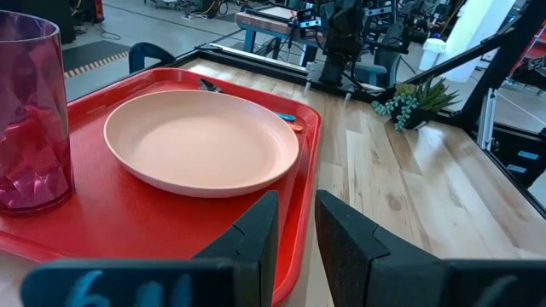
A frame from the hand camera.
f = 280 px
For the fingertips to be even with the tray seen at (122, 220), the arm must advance 13.6 centimeters.
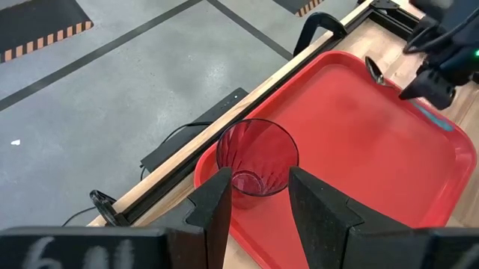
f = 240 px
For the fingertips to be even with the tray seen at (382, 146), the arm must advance 33.7 centimeters.
